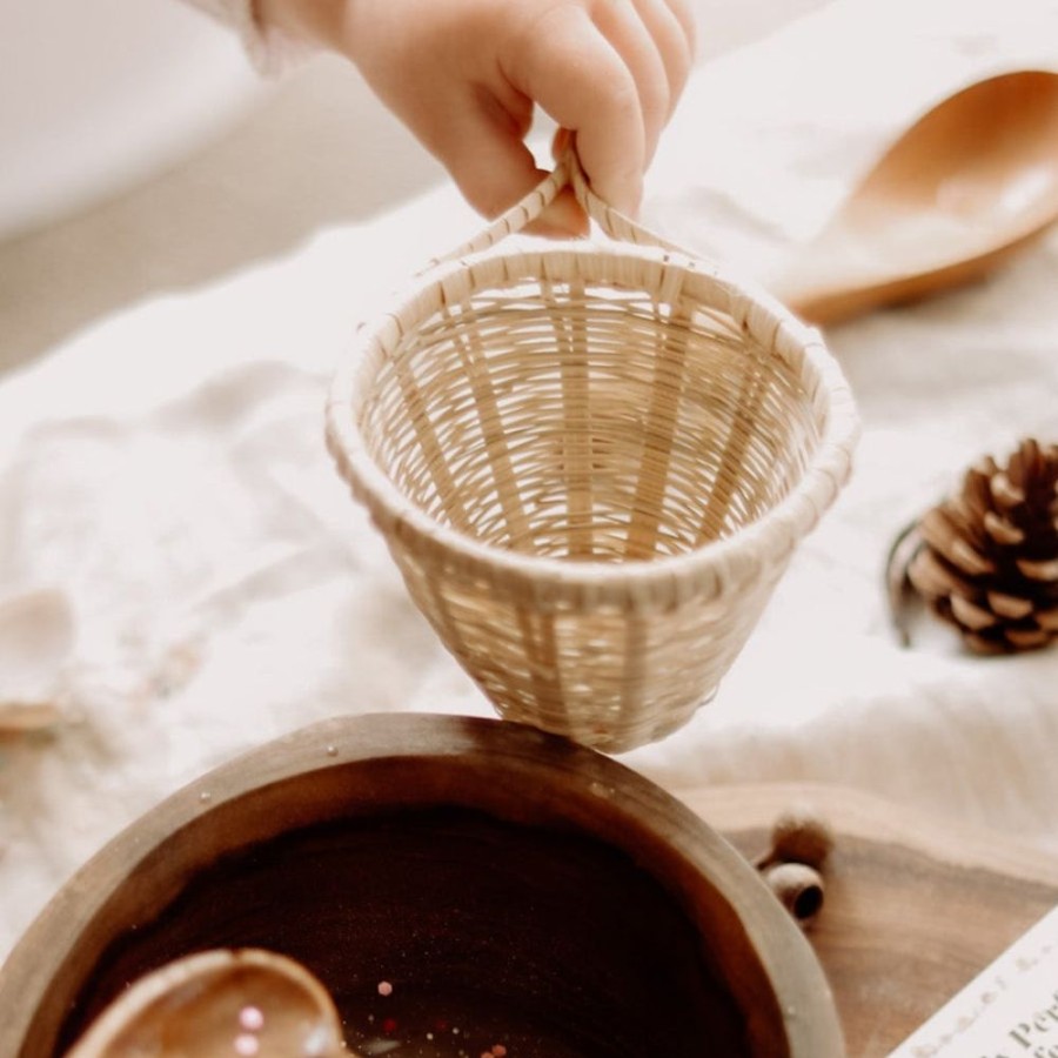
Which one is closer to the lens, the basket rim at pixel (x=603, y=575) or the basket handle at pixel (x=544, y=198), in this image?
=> It looks like the basket rim is nearer.
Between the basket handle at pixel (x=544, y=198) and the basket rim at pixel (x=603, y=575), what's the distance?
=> Roughly 10.8cm in a straight line.
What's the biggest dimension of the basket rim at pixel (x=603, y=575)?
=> Roughly 7.7cm at its longest.
